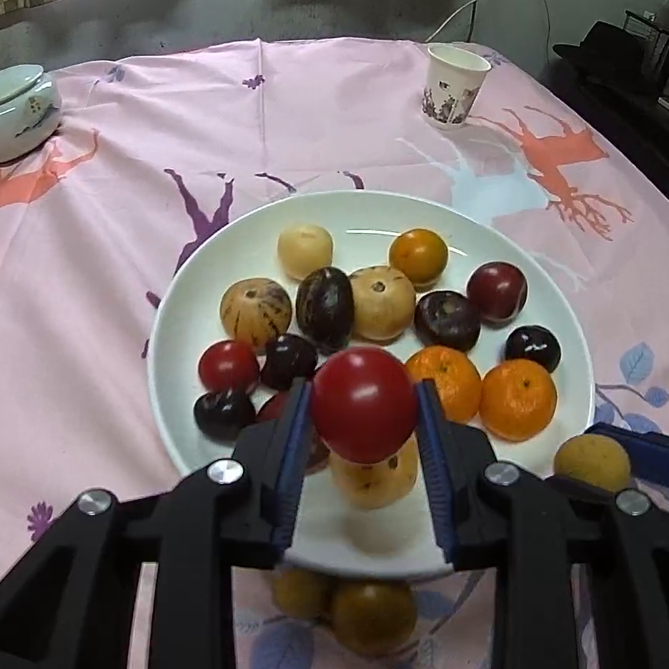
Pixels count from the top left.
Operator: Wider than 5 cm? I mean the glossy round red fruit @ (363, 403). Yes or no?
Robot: No.
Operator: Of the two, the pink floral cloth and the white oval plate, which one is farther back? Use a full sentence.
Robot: Comparing the pink floral cloth with the white oval plate, the object at greater depth is the pink floral cloth.
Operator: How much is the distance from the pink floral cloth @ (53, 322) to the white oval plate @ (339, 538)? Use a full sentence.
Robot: Going straight from the pink floral cloth @ (53, 322) to the white oval plate @ (339, 538) covers 23 cm.
